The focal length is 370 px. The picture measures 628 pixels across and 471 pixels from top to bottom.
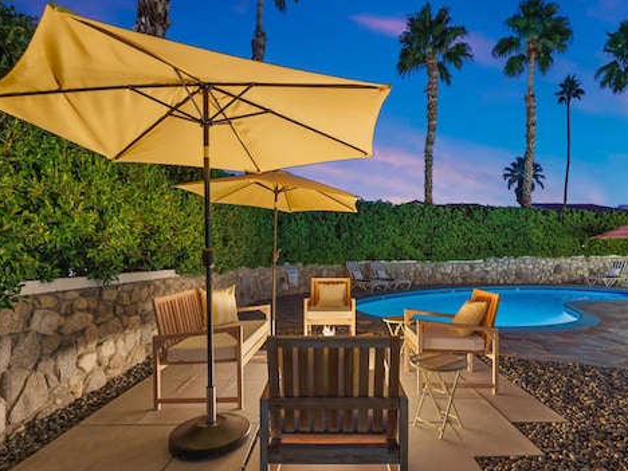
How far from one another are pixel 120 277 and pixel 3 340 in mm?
1691

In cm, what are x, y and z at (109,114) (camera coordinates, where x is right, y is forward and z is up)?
(-157, 304, 93)

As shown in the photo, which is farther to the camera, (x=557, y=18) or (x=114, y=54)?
(x=557, y=18)

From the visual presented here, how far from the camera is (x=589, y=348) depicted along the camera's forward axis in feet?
18.3

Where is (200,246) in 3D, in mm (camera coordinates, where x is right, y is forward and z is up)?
(-1962, 6646, -204)

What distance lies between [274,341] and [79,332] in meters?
2.93

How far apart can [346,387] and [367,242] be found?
41.1 ft

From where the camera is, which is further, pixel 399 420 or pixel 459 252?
pixel 459 252

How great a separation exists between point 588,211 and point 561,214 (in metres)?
1.47

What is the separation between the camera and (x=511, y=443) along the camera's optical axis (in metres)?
2.81

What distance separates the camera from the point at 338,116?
111 inches

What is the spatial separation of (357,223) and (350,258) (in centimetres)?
138

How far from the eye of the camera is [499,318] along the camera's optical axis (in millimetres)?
9997

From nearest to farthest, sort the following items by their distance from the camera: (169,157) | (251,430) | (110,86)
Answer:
(110,86)
(251,430)
(169,157)

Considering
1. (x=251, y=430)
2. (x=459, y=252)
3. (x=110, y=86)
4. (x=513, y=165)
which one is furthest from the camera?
(x=513, y=165)

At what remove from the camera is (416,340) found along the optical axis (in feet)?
13.3

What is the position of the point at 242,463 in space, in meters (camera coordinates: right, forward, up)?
(-0.52, 2.68, -1.68)

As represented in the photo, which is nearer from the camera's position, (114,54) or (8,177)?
(114,54)

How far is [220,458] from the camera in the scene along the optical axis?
2775 millimetres

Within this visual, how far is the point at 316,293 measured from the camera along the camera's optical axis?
6772mm

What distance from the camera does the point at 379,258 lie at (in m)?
14.8

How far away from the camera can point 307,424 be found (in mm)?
2188

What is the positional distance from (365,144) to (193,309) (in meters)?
2.96
